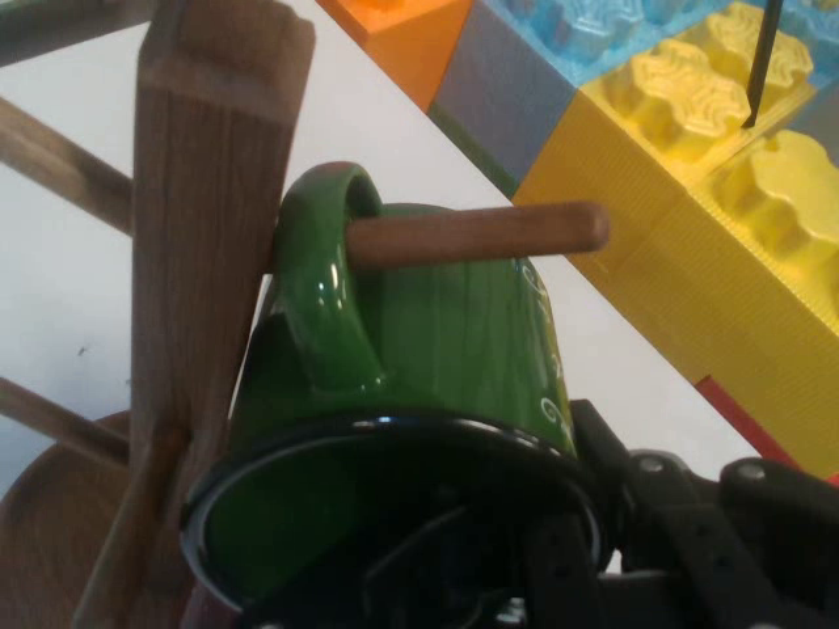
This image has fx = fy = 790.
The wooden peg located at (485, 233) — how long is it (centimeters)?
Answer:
Approximately 4.6 centimeters.
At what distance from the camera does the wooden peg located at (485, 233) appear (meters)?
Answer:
Approximately 0.136 meters.
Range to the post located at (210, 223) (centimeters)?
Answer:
Its depth is about 13.1 centimeters.
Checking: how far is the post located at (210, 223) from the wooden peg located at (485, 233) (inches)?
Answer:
roughly 1.8 inches
